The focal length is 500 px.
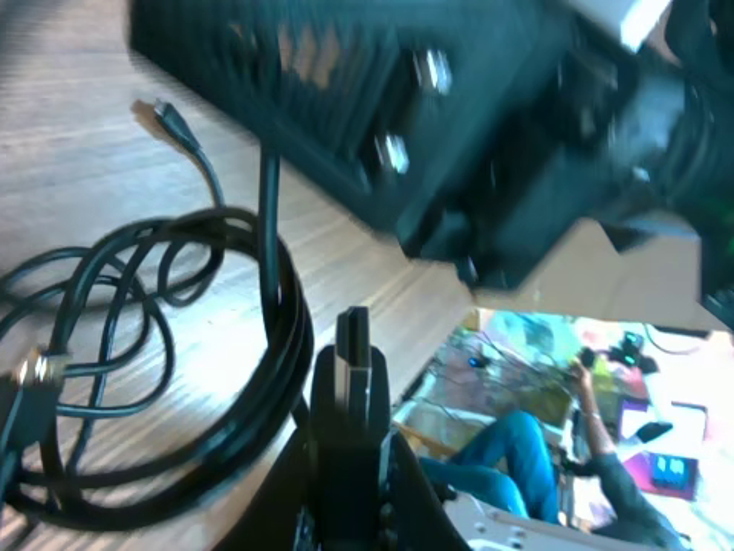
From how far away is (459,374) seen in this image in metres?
2.510

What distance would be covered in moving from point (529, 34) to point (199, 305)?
0.325m

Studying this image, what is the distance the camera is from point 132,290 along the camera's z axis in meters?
0.316

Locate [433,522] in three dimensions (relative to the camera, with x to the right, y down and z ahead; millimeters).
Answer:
(8, 30, 61)

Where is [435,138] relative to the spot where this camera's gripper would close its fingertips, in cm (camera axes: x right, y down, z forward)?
(2.0, -6.5, 1.9)

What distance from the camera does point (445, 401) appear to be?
7.757 ft

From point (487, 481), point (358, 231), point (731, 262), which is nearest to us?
point (731, 262)

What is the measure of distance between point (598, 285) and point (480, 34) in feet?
2.454

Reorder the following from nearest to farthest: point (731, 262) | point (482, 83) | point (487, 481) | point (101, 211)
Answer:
point (482, 83) < point (731, 262) < point (101, 211) < point (487, 481)

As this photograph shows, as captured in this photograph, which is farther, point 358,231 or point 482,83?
point 358,231

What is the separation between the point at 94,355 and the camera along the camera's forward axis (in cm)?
30.7

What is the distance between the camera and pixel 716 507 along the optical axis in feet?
6.122

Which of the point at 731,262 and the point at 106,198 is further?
the point at 106,198

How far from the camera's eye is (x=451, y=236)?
0.431ft

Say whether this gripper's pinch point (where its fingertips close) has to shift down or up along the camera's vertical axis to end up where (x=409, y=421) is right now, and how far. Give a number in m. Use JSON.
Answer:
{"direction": "down", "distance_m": 0.618}

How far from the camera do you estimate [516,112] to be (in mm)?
118

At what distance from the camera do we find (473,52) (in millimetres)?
103

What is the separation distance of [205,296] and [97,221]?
0.334 ft

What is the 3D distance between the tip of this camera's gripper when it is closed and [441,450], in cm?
202.0

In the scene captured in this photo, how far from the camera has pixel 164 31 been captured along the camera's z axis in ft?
0.318

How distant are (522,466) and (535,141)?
1.662 m

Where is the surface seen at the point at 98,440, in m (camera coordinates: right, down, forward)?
(-0.175, 0.107, 0.315)

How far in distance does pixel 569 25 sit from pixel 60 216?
11.16 inches

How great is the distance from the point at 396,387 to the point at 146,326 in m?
0.406

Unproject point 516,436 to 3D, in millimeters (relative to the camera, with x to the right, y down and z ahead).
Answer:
(486, 528, 1633)

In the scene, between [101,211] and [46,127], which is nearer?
[46,127]

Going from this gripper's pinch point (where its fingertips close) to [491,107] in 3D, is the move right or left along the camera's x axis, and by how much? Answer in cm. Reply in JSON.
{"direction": "right", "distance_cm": 3.2}
